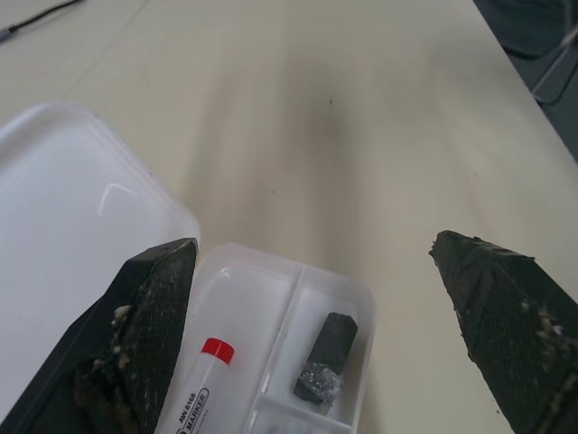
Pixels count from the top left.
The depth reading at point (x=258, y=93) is 35 centimeters.
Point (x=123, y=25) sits 46 centimeters from the camera.
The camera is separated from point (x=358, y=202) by 26 centimeters.
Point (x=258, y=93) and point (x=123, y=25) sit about 25 centimeters from each other.
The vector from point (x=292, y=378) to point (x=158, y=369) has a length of 12 centimeters.
